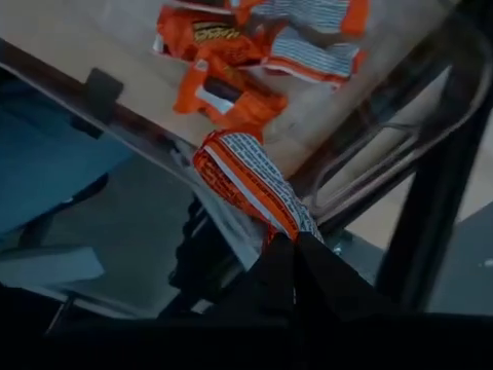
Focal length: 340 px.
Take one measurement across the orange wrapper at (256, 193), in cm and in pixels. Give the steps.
True size: about 1.9 cm
Endpoints: (237, 207), (281, 176)
Apparent size = sqrt((281 - 237)^2 + (207 - 176)^2) = 54 px
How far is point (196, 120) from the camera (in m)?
0.287
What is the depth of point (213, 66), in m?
0.231
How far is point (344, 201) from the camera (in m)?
0.298
